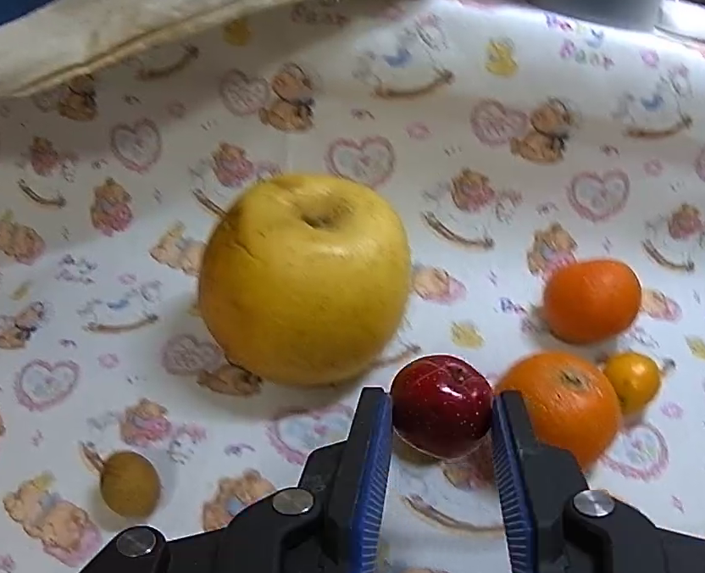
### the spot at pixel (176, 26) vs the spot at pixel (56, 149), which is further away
The spot at pixel (56, 149).

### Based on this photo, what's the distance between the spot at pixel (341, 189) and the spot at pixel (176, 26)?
0.105 metres.

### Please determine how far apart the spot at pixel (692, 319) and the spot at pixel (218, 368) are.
0.260 metres.

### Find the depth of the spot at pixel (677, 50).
0.211 metres.

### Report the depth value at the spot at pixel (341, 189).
0.211 metres.

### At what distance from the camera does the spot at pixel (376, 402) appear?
0.116 metres.

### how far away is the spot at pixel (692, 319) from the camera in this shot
0.257 metres.

